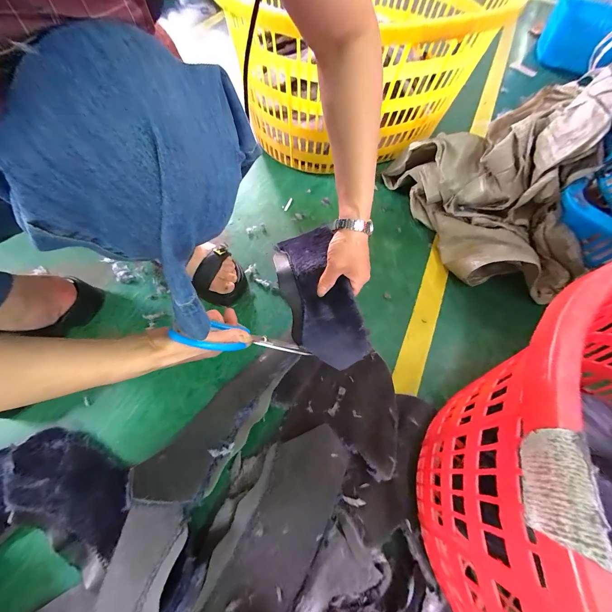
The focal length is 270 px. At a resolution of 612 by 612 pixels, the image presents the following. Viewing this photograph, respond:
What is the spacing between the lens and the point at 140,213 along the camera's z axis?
160 mm

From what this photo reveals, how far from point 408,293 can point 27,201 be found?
535mm

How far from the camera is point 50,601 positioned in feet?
1.054

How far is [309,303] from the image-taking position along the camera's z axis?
0.381m

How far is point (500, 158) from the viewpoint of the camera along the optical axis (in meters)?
0.536

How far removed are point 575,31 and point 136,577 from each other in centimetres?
181.9

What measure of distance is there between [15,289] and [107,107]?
0.386 meters

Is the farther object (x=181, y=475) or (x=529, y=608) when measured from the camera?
(x=181, y=475)

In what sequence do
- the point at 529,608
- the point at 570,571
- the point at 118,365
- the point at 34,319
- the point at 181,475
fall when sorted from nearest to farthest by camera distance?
the point at 570,571, the point at 529,608, the point at 118,365, the point at 181,475, the point at 34,319

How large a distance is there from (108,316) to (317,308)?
1.257 feet

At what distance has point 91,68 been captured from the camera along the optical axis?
0.124m

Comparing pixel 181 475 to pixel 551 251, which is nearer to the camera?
pixel 181 475

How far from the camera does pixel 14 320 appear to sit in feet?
1.197

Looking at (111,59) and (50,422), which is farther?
(50,422)

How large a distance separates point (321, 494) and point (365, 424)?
11.3 cm

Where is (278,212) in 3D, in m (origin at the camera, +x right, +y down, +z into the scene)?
(-0.065, -0.217, 0.621)

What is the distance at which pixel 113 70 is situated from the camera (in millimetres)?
128

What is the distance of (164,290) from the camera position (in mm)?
509

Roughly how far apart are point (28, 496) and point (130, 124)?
480 mm

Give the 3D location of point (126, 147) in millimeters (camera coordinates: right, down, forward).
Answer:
(-92, -82, 138)

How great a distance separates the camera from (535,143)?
488mm

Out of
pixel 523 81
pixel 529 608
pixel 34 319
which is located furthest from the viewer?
pixel 523 81

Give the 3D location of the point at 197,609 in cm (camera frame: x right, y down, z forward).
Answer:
(-11.4, 31.9, 28.1)
